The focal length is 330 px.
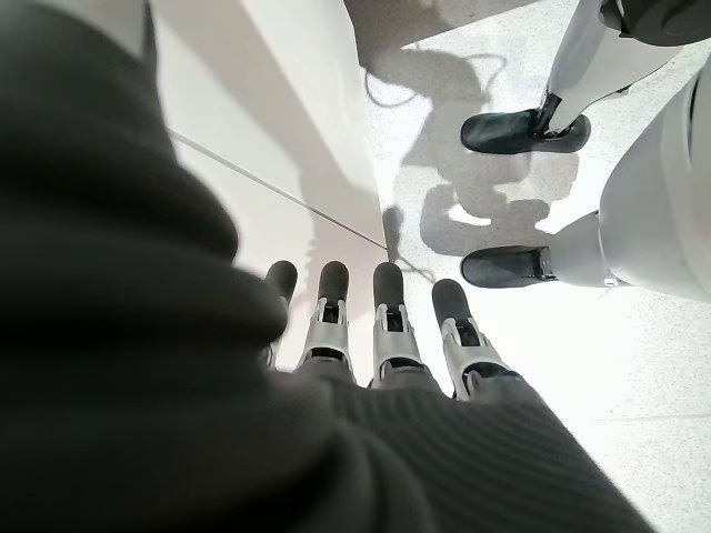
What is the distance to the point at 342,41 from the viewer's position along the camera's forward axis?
524 millimetres

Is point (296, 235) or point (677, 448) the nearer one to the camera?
point (296, 235)

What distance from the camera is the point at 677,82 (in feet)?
1.53

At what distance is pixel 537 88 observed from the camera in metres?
0.53

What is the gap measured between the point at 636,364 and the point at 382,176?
18.51 inches

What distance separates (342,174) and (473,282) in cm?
28.3

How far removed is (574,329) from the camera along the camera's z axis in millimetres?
486

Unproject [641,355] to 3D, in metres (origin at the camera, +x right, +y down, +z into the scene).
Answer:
(0.439, 0.120, 0.457)

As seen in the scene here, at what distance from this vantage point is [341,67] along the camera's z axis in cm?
48.7

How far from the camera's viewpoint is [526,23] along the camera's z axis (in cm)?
54.4

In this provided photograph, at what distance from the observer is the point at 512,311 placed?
0.52 metres

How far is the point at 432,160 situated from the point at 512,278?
237 mm

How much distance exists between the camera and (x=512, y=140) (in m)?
0.52

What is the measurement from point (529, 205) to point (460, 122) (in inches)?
7.13

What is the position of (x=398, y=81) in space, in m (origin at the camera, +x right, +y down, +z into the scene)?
(0.131, -0.344, 0.606)

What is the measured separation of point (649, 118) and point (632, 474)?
508mm

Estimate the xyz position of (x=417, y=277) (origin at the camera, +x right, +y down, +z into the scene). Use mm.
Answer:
(155, 12, 565)

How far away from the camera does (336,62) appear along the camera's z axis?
46.1cm

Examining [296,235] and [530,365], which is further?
[530,365]

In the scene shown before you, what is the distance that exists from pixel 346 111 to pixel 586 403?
1.764ft

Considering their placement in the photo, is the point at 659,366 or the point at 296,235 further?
the point at 659,366
